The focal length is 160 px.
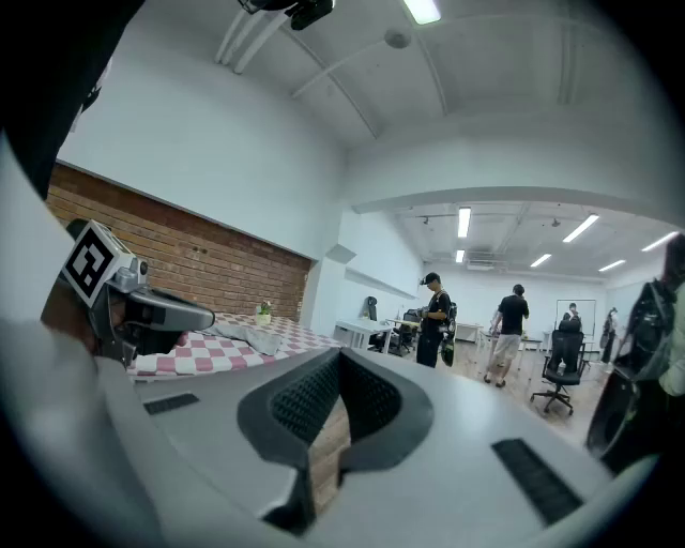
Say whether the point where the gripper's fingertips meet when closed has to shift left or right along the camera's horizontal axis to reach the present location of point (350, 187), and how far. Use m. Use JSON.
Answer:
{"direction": "right", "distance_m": 0.078}

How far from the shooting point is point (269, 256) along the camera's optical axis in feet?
4.734

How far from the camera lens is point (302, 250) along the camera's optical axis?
158.8 cm

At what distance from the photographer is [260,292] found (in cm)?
138.9

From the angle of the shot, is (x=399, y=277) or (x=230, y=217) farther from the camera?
(x=399, y=277)

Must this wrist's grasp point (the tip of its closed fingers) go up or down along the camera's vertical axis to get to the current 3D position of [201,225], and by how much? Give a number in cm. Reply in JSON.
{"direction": "up", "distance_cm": 39.2}

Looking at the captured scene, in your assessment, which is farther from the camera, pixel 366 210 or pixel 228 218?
pixel 366 210

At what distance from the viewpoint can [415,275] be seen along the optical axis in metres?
5.042

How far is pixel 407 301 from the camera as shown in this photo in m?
4.805

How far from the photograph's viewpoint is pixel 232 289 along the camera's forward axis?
1.183m

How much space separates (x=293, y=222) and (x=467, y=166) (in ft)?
5.572

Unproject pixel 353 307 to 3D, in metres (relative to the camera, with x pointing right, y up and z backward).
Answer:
(0.147, -0.613, -2.628)

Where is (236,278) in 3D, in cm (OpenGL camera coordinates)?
(-90.9, -6.8, -120.3)

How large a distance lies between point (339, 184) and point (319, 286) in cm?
133.6

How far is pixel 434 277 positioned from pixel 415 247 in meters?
3.167

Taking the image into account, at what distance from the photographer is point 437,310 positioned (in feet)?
6.307

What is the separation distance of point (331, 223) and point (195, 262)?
1.350m

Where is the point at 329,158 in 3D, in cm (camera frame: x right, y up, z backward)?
(-19.6, 139.3, -177.9)

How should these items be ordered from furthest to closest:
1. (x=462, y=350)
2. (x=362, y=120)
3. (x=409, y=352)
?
1. (x=462, y=350)
2. (x=409, y=352)
3. (x=362, y=120)

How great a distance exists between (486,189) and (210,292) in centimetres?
238.4

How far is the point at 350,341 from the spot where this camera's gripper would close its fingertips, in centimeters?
273.8

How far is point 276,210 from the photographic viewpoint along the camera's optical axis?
4.336 ft

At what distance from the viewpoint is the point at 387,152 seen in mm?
1634

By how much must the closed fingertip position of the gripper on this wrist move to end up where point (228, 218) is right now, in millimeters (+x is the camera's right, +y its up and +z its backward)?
(-846, 433, -903)

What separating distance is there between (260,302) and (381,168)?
1.915 metres

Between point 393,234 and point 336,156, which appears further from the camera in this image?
point 393,234

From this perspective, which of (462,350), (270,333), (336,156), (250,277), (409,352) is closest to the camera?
(270,333)
